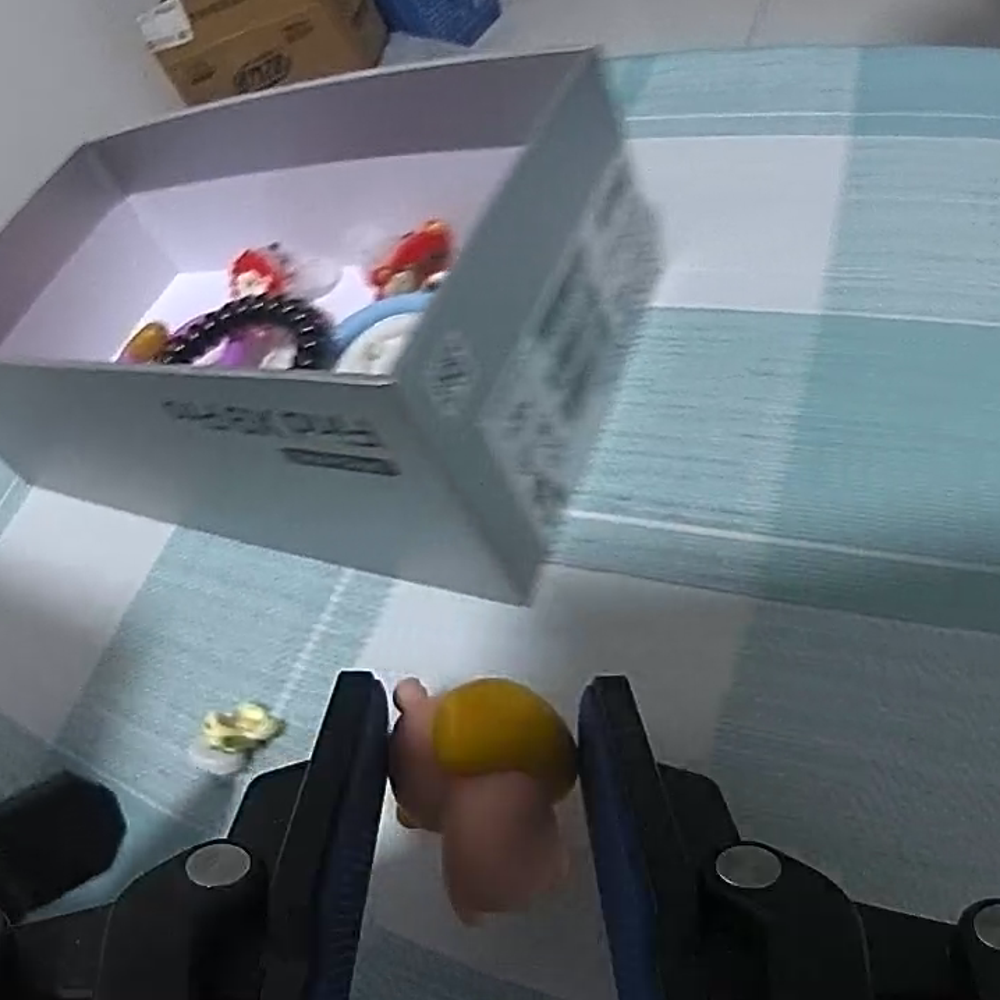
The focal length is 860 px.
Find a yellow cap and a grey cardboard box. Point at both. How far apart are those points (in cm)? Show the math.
Yellow cap: at (490, 726), depth ~ 10.6 cm
Grey cardboard box: at (436, 474), depth ~ 12.9 cm
Difference in the image plane ~ 3.3 cm
Depth difference = 12.9 - 10.6 = 2.3 cm
Distance = sqrt(difference in the image plane**2 + depth difference**2) = sqrt(3.3**2 + 2.3**2) = 4.0 cm
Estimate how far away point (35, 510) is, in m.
0.234
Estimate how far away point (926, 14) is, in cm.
95.7
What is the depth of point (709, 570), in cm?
15.0
